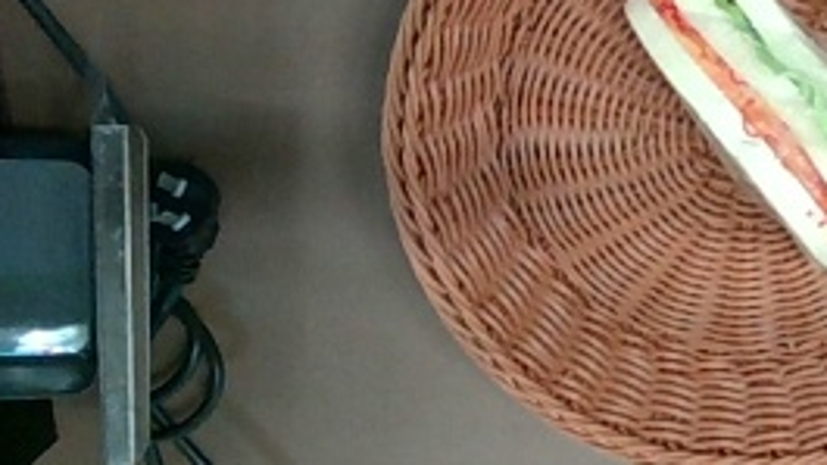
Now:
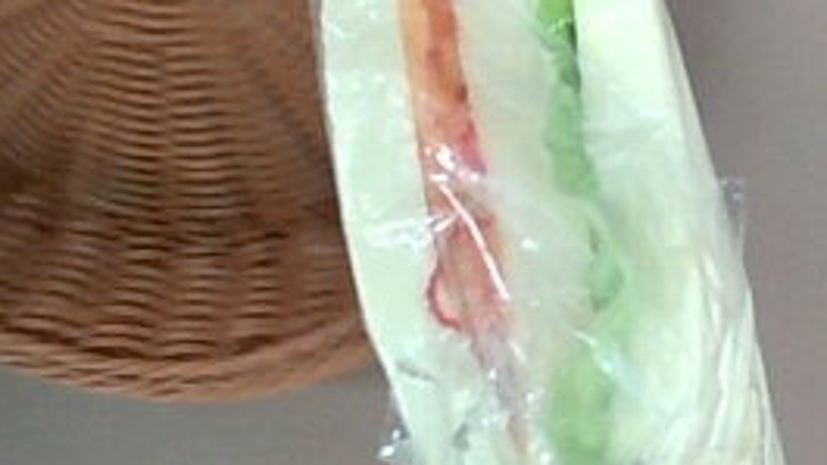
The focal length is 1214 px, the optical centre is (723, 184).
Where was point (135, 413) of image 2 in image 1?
out of view
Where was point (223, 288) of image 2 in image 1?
out of view
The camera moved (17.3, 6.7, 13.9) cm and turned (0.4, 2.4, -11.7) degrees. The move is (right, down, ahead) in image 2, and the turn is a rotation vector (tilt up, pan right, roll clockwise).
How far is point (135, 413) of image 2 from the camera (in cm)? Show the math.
Same point in image 1: out of view, so can't triangulate
Depth by eye ≈ 45.7 cm
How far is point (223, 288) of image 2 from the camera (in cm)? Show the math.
Same point in image 1: out of view, so can't triangulate
Depth by eye ≈ 40.5 cm
